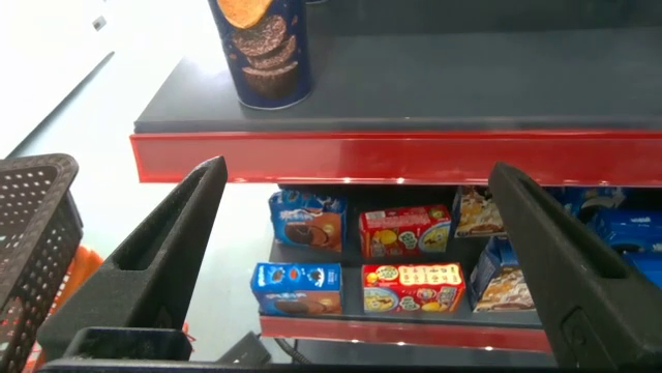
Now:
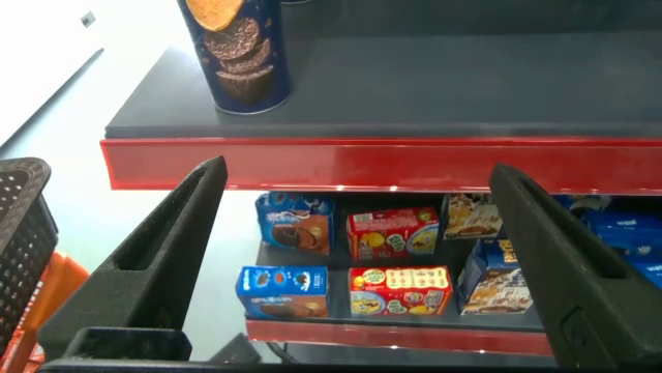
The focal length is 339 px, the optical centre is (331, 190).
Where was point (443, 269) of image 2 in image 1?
[455, 266]
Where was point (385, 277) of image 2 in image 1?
[398, 273]
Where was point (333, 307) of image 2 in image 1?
[347, 303]
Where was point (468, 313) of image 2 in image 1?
[480, 310]
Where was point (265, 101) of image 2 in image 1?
[288, 96]
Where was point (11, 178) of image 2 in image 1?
[41, 173]
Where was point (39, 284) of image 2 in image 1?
[66, 277]
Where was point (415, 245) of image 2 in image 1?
[427, 242]
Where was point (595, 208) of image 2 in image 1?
[608, 206]
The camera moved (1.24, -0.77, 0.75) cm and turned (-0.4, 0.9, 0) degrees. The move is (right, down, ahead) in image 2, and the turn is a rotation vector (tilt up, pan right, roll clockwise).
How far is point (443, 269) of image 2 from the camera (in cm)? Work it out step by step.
In image 1: (455, 266)
Lens distortion: small
Without the rotation = (455, 266) rotated by (0.4, -0.9, 0) degrees = (449, 263)
Parallax in x = 449 − 443 = 6 px, too small to triangulate
Depth ≈ 50.4 cm
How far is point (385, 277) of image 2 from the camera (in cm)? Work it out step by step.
In image 1: (398, 273)
Lens distortion: small
Without the rotation = (398, 273) rotated by (0.4, -0.9, 0) degrees = (392, 270)
Parallax in x = 392 − 385 = 7 px, too small to triangulate
Depth ≈ 49.9 cm
